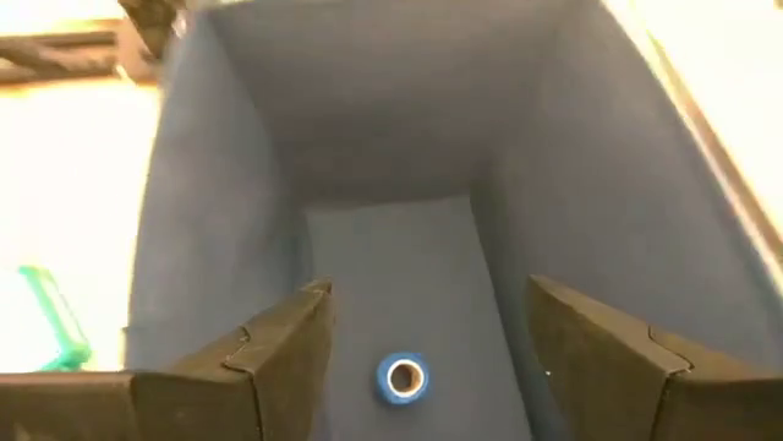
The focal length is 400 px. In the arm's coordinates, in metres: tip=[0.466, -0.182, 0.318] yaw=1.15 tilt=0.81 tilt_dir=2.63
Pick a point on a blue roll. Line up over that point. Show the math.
Blue roll: at (404, 363)
Where the gripper would land: (371, 379)
Offset right in the picture ≈ 0.027 m
Offset up in the picture ≈ 0.011 m
Picture right, in the arm's axes = (cos(yaw), sin(yaw)) = (cos(1.15), sin(1.15)) = (0.408, 0.913)
Picture up, in the arm's axes = (-sin(yaw), cos(yaw)) = (-0.913, 0.408)
Move = offset right × picture right + offset up × picture up = 0.027 × (0.408, 0.913) + 0.011 × (-0.913, 0.408) = (0.001, 0.029) m
New position = tip + move = (0.466, -0.182) + (0.001, 0.029) = (0.467, -0.153) m
Distance to move = √(0.001² + 0.029²) = 0.029 m
Lined up to begin with (within 0.02 m)? 0.029 ≥ 0.02, so no
